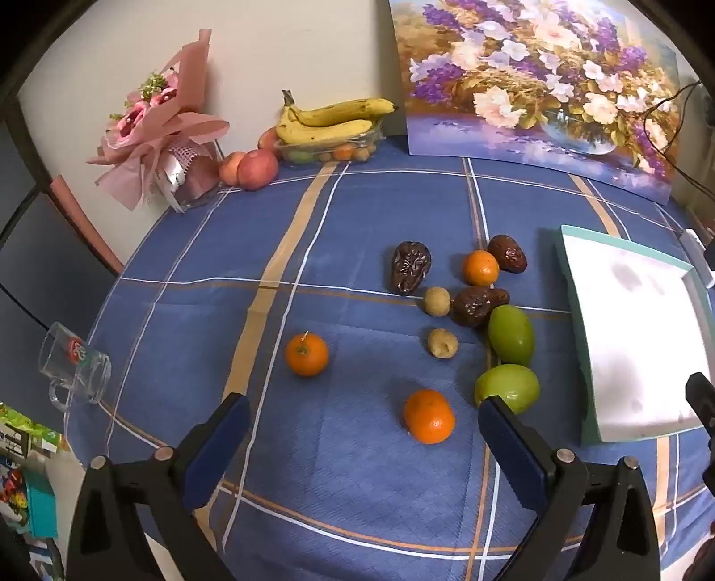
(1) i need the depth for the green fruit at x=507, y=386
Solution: It's about 0.164 metres away.
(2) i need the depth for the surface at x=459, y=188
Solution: It's about 0.326 metres away.
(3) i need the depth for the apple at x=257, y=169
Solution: It's about 0.388 metres away.
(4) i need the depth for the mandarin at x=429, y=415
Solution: It's about 0.166 metres away.
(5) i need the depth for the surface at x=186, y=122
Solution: It's about 0.290 metres away.
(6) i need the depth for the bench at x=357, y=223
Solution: It's about 0.317 metres away.
